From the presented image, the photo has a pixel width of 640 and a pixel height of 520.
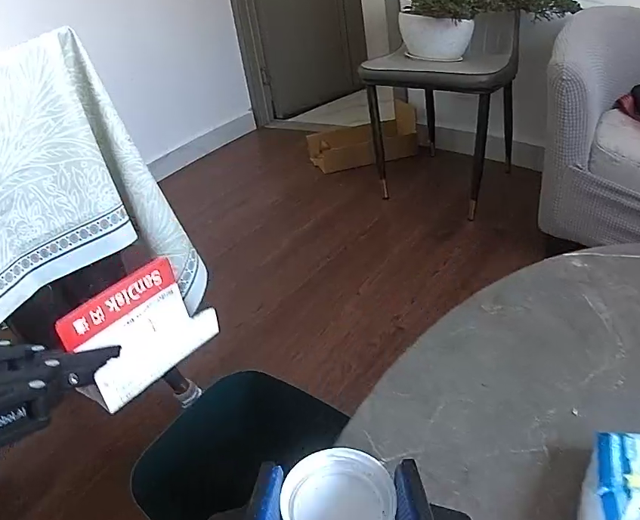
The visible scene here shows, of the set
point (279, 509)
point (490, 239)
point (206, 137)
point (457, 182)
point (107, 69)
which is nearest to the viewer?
point (279, 509)

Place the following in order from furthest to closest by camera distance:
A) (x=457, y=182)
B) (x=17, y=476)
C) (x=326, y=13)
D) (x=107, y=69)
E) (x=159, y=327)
(x=326, y=13) > (x=107, y=69) > (x=457, y=182) > (x=17, y=476) > (x=159, y=327)

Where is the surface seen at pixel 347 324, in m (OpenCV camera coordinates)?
(0.059, 0.141, 1.006)

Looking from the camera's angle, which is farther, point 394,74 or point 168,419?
point 394,74

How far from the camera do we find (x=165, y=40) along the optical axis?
180.2 centimetres

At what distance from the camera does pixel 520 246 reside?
1.163 meters

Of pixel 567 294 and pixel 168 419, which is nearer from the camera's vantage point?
pixel 567 294

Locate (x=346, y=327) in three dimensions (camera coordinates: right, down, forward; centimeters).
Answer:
(5.7, 14.6, 99.6)

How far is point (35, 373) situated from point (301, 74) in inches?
96.36

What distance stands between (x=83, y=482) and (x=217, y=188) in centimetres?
122.3

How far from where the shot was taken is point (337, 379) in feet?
2.879

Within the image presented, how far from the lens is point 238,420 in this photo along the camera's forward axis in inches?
22.53

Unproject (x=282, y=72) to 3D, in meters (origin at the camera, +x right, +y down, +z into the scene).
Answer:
(-0.196, -0.996, 2.298)

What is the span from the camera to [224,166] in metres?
1.943

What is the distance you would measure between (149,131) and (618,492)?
207.1 cm

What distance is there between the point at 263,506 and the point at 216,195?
1676 millimetres

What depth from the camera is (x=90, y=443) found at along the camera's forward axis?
824mm

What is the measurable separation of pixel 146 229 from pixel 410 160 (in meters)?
1.318

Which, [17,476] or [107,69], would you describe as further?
[107,69]

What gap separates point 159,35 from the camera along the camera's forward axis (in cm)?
176.9

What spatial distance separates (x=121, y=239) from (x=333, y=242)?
2.673 ft

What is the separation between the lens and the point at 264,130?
229.3 centimetres

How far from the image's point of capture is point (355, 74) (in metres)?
2.669
